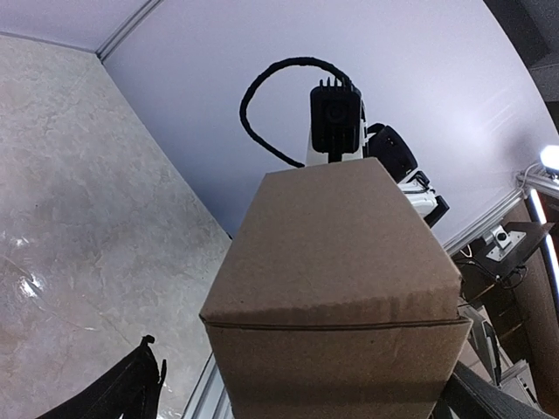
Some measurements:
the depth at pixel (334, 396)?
6.9 centimetres
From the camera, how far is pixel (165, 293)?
43.0 centimetres
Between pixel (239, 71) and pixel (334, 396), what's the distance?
74.6 centimetres
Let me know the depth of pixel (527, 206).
296.1 centimetres
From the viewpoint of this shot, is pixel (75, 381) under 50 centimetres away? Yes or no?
yes
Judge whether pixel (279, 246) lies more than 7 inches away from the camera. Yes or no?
no
